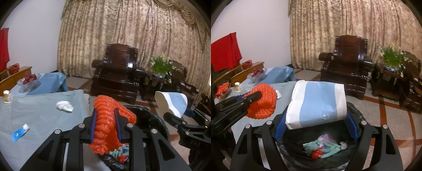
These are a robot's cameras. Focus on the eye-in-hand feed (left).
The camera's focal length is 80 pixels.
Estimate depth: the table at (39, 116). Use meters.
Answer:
approx. 0.284 meters
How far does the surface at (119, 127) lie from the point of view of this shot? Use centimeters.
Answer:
approx. 7.8 centimeters
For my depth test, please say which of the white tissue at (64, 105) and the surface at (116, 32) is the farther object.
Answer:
the surface at (116, 32)
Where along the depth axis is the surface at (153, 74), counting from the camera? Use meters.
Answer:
approx. 1.336 meters
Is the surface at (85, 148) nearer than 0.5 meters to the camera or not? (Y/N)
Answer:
Y
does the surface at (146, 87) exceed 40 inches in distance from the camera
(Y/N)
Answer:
Y
